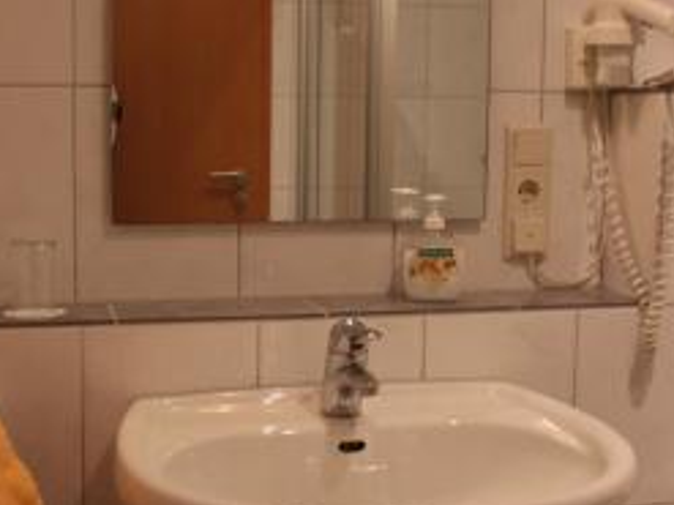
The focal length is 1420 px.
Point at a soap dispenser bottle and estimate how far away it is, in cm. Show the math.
Position in the image: (402, 233)
Edges: (399, 298), (405, 186)
Apparent span = √((405 − 399)² + (298 − 186)²) = 112 px
Physical span ≈ 14.8 cm
Depth = focal length × physical span / apparent span = 1420 × 14.8 / 112 = 187.6 cm
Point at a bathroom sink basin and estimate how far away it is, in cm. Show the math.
Position in the image: (369, 476)
Edges: (118, 476), (631, 476)
Apparent span = 631 − 118 = 513 px
Physical span ≈ 58.9 cm
Depth = focal length × physical span / apparent span = 1420 × 58.9 / 513 = 163.0 cm
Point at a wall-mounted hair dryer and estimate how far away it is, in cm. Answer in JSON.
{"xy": [598, 80], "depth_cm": 187.9}
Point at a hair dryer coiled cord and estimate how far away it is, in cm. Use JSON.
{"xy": [615, 211], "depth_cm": 188.3}
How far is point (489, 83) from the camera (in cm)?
188.3
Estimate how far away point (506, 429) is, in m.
1.683
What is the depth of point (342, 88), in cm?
183.8
